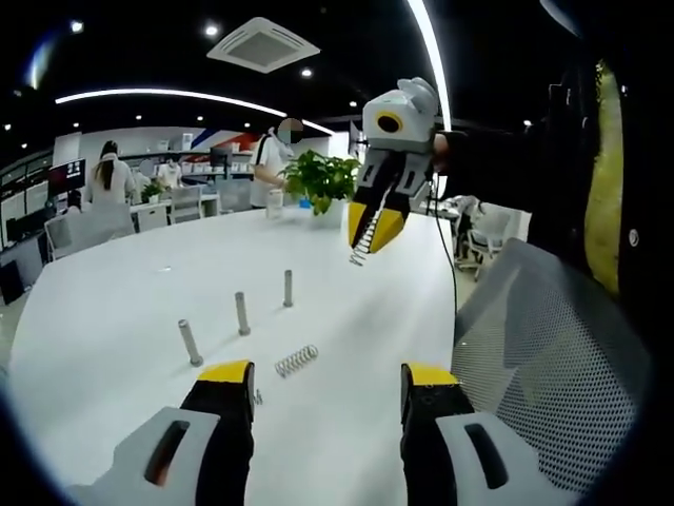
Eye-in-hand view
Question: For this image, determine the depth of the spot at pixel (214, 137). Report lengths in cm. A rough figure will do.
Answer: 446

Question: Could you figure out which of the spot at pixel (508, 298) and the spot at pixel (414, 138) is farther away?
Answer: spot at pixel (508, 298)

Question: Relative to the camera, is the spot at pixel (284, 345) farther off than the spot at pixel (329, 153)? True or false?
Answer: False

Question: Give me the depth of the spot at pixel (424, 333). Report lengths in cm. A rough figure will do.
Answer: 29

